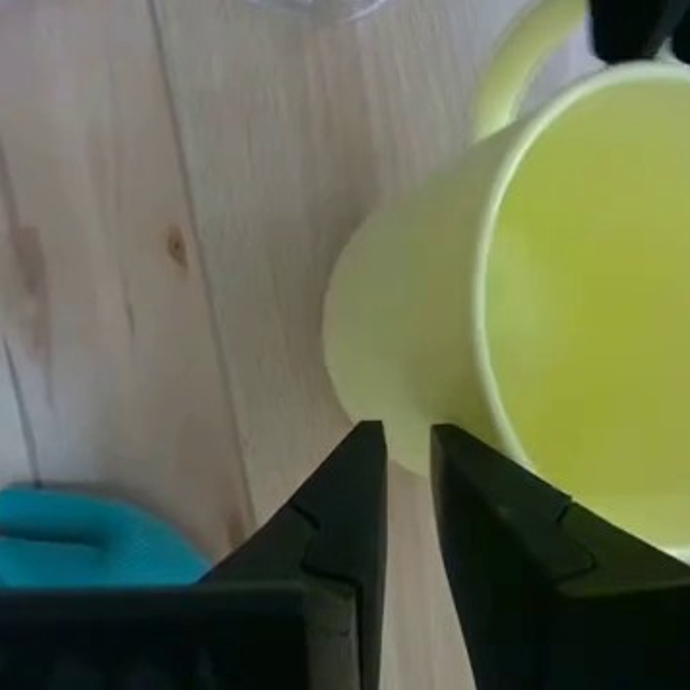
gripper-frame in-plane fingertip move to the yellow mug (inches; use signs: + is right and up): [+1.8, +0.3]
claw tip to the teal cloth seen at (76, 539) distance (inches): 8.2
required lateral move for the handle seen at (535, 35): right
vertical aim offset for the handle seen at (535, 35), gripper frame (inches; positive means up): +2.7
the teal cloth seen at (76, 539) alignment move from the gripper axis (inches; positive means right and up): [-5.1, -4.4]
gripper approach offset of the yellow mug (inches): 2.3
